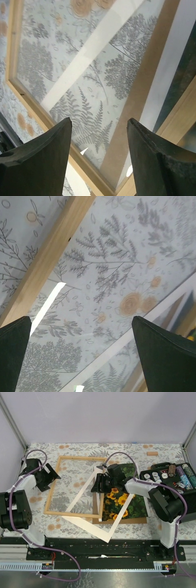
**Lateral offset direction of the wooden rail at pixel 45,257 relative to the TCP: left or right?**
left

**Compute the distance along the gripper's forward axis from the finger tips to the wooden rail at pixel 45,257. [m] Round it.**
~0.05 meters

